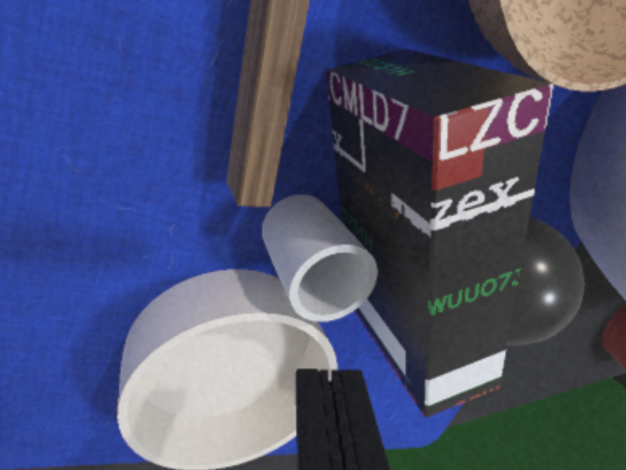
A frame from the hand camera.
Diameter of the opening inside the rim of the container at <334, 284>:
1 inch
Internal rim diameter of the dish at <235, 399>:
3 inches
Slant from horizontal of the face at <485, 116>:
1°
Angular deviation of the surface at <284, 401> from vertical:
2°
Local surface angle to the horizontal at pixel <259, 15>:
89°
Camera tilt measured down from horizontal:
52°
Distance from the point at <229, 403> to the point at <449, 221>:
6 inches
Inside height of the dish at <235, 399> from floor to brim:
1 inch
